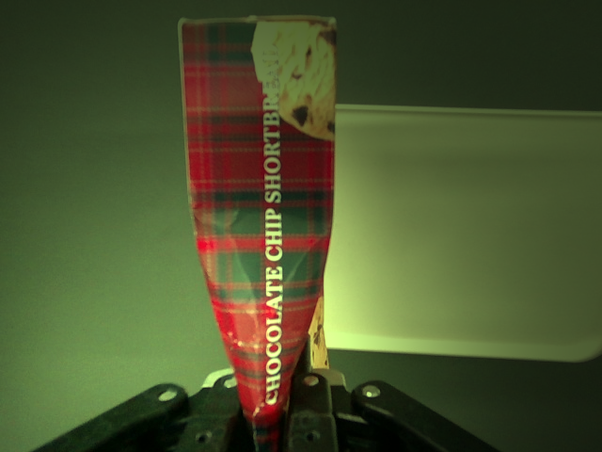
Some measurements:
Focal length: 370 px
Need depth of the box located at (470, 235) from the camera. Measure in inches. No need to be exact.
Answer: 15 in
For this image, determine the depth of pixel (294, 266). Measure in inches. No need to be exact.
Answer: 4 in
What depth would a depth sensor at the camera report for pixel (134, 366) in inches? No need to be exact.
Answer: 17 in
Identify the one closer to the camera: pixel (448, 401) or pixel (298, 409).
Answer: pixel (298, 409)
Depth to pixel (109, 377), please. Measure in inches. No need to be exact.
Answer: 18 in
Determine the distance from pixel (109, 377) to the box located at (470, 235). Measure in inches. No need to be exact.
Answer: 18 in
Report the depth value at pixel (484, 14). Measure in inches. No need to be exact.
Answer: 12 in
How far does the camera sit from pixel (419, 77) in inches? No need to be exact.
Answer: 13 in
